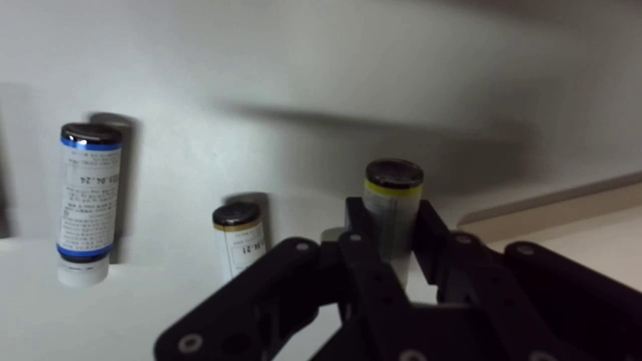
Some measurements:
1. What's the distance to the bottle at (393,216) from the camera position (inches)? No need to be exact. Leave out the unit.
6
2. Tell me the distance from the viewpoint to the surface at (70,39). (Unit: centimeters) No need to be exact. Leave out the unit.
17
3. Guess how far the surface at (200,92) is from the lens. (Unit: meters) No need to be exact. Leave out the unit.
0.18
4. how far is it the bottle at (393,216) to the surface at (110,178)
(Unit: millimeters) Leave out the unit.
131
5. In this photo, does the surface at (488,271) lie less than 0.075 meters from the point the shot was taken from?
nope
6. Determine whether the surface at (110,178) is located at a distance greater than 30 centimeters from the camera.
nope
